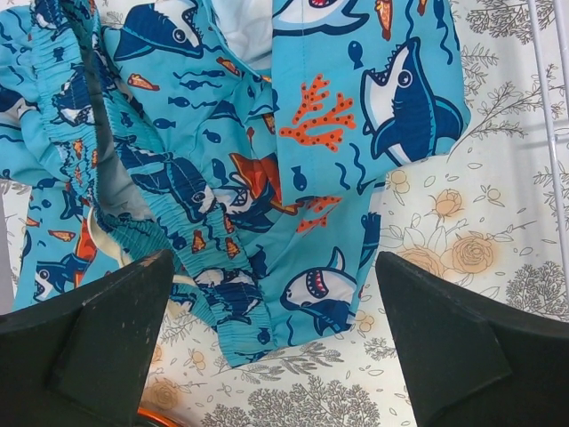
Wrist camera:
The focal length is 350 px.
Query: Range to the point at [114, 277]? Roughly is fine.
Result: 11 cm
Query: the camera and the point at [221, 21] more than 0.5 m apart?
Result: no
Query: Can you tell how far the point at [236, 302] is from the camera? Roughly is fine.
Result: 25 cm
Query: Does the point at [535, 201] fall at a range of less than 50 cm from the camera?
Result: yes
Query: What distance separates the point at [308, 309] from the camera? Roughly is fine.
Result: 24 cm
